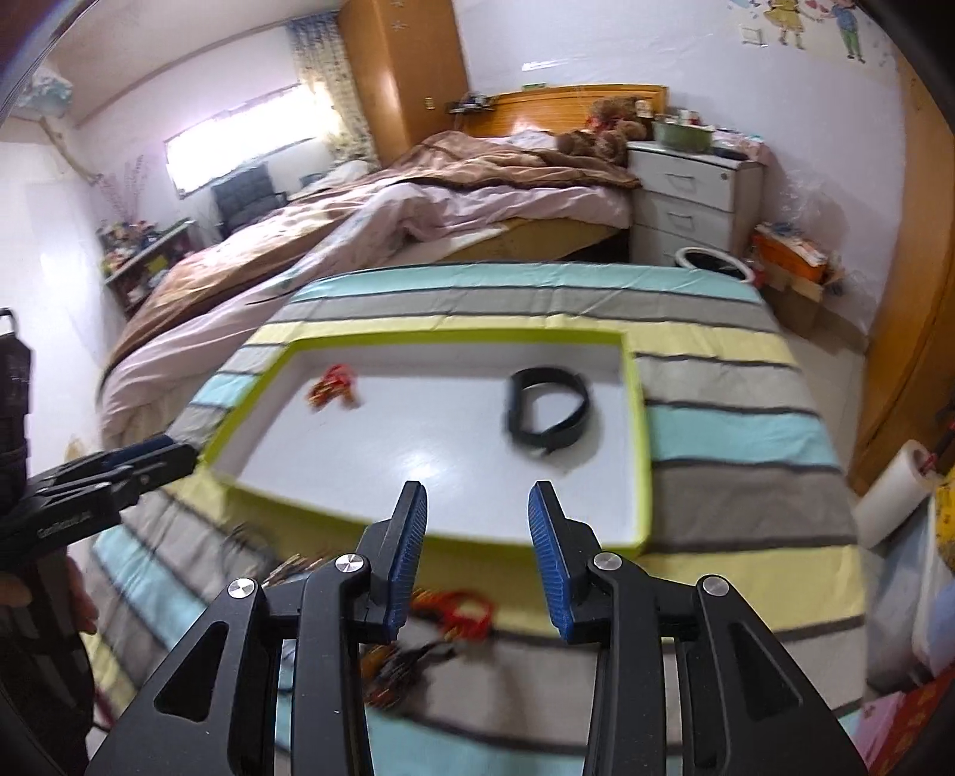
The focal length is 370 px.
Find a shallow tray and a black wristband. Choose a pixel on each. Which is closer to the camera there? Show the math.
Shallow tray: pixel (425, 418), depth ≈ 24.5 cm
Black wristband: pixel (561, 434), depth ≈ 19.9 cm
Compare the depths: 19.9 < 24.5
Closer: black wristband
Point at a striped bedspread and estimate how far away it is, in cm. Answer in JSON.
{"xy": [751, 505], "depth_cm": 15.3}
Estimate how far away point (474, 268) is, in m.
0.405
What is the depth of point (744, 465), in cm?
17.1
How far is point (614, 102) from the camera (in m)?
0.998
